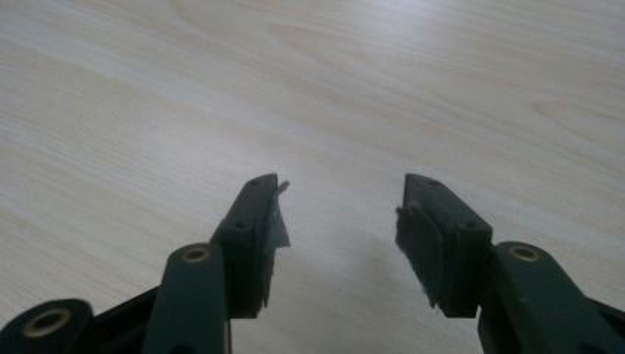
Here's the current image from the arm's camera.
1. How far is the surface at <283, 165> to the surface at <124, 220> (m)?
0.076 m
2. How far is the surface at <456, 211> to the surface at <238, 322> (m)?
0.095 m
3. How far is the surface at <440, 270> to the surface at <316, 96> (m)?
0.113 m
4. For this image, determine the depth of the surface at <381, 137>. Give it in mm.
154 mm
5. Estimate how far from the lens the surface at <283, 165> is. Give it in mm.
151 mm
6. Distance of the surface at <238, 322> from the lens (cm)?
12.7 cm
